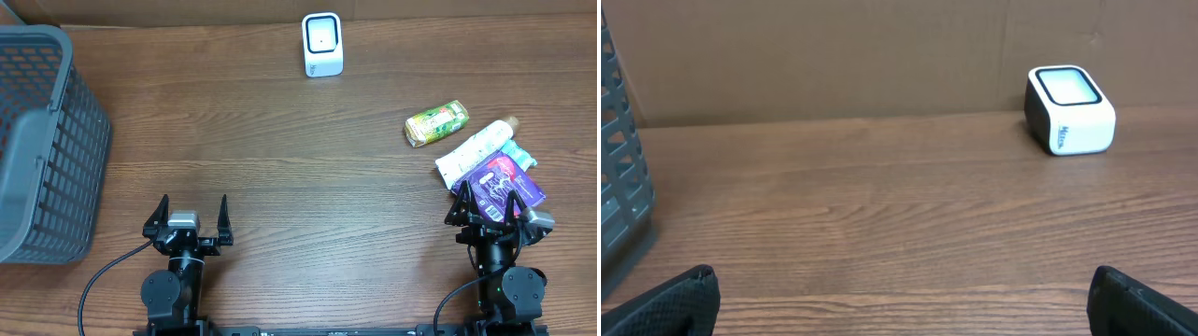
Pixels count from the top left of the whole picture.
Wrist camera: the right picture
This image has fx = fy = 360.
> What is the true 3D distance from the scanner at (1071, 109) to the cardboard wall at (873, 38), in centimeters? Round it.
Roughly 32 cm.
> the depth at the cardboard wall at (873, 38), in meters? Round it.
That's 0.57 m.
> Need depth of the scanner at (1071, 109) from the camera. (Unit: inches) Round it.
About 18 in.
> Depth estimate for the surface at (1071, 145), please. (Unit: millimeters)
475 mm or so.
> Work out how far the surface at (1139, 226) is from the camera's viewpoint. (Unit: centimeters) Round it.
The depth is 36 cm.
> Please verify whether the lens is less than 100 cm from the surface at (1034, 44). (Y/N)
Y
